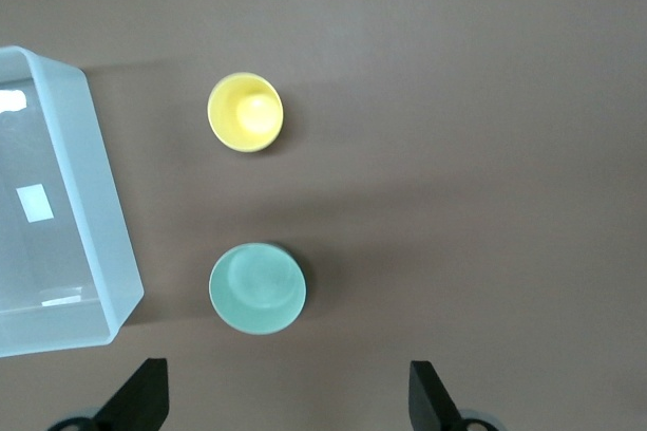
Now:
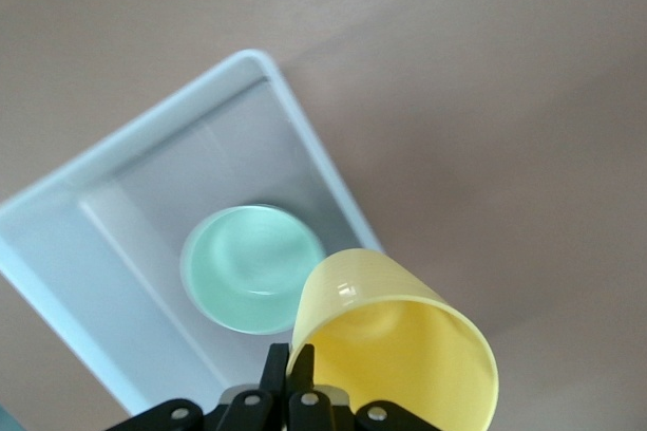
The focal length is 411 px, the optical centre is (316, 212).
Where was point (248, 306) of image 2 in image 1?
[12, 220]
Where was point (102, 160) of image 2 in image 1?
out of view
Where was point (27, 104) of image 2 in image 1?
out of view
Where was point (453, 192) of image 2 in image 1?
[179, 192]
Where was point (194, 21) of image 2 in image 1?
[30, 8]
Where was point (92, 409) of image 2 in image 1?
out of view
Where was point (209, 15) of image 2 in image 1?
[41, 9]
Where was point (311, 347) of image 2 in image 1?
on the gripper
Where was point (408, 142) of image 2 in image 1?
[156, 146]
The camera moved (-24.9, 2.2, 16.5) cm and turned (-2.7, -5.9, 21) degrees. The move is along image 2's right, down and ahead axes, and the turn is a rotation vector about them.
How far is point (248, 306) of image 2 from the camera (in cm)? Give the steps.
Same point in image 1: (12, 220)
Lens distortion: small
Corrected for the turn = (12, 220) rotated by (2.7, 5.9, -21) degrees = (91, 295)
Shift in x = 91 - 248 = -157 px
Pixels from centre = 91 - 316 = -225 px
Depth = (focal length * move right - pixels from centre * move ahead) / shift = (411 * (-24.9) - (-225) * 16.5) / (-157) = (-10233.9 - (-3712.5)) / (-157) = -6521.4 / (-157) = 41.5 cm
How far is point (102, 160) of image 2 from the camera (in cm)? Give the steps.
Same point in image 1: out of view, so can't triangulate
Depth: about 36.2 cm
